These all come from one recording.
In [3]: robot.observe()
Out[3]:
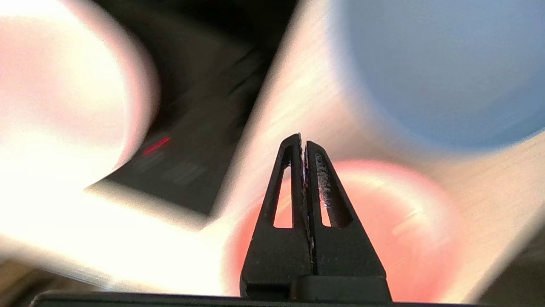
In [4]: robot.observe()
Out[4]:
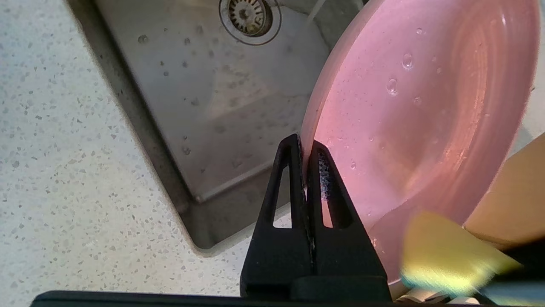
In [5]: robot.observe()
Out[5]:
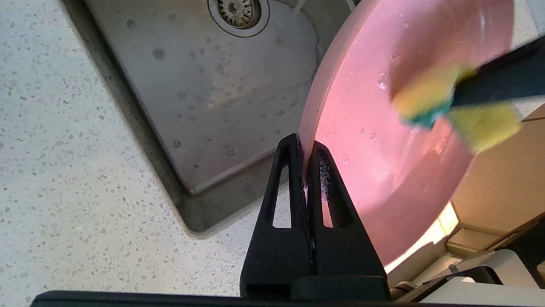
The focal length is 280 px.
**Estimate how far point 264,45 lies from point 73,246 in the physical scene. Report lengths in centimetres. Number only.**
44.6

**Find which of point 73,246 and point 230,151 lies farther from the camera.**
point 230,151

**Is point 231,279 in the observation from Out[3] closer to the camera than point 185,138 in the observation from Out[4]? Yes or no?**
Yes.

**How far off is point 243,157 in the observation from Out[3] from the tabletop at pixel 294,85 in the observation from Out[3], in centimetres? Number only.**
7.4

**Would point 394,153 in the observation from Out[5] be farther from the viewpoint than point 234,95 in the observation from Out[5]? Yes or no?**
No.

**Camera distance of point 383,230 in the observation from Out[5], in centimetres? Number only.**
19.8

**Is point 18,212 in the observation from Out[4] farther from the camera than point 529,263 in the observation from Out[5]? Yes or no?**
No.

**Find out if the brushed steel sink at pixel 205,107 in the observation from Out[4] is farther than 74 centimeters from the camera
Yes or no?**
No.

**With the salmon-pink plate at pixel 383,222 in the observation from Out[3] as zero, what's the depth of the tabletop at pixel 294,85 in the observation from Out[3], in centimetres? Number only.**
-4.4

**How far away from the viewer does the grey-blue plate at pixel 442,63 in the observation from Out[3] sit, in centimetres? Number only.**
21.8

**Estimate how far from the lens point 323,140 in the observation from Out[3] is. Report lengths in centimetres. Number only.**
23.8

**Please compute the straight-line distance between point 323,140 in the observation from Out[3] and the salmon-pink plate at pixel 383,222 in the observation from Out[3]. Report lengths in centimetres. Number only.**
10.4

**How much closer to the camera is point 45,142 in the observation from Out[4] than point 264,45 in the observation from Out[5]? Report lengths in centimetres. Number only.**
31.2

